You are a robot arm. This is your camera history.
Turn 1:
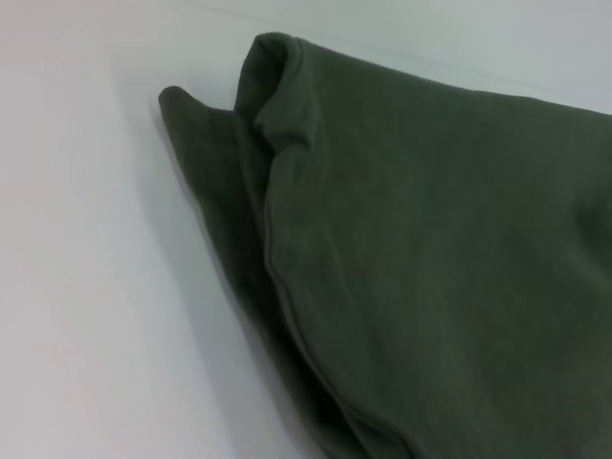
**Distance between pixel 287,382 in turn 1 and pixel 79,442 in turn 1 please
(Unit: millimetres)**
75 mm

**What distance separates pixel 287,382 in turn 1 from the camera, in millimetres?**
217 mm

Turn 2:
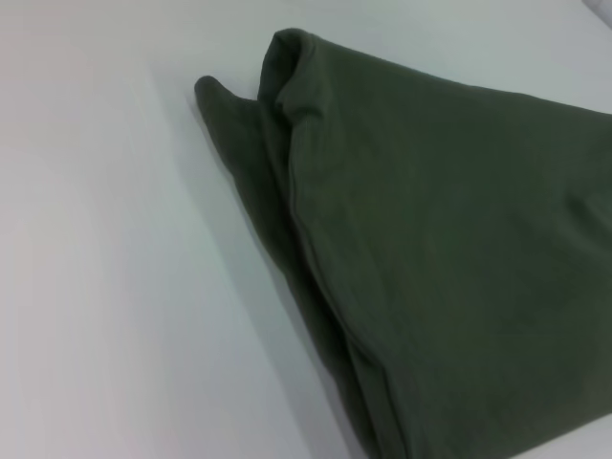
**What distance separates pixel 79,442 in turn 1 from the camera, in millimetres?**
173 mm

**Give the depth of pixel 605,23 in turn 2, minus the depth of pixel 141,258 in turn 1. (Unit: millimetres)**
721 mm

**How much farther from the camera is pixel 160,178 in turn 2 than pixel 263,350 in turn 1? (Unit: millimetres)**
46 mm

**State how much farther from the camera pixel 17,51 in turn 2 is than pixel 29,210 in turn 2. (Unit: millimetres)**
55 mm

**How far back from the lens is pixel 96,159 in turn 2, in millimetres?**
258 mm

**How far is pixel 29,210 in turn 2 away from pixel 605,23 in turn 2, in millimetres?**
989 mm

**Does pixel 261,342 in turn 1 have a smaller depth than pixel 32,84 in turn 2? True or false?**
true

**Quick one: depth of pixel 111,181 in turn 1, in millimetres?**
240 mm

